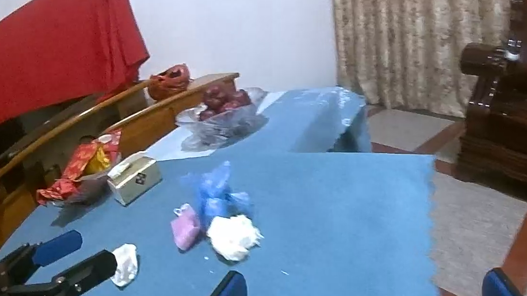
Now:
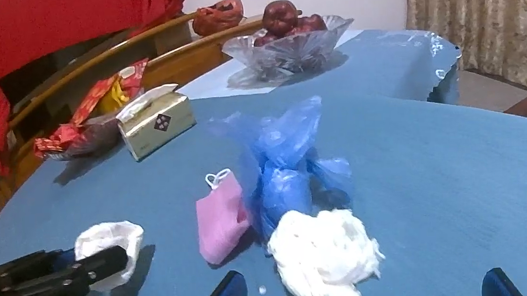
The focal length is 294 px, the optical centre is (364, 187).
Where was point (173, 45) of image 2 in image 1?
[132, 107]
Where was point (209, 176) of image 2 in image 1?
[176, 210]
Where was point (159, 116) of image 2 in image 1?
[138, 174]
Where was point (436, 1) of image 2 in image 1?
[362, 47]
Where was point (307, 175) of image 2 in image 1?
[225, 200]
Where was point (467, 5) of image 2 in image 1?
[389, 48]
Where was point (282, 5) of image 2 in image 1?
[216, 86]
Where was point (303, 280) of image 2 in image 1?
[222, 246]
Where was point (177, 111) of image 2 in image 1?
[150, 171]
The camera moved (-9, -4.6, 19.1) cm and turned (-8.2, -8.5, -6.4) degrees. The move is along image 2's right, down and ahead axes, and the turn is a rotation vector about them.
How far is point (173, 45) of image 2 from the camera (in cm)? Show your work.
In image 1: (132, 107)
Lens distortion: too large to triangulate
Estimated depth ≈ 101.1 cm
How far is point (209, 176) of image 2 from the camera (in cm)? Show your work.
In image 1: (176, 210)
Lens distortion: too large to triangulate
Estimated depth ≈ 28.2 cm
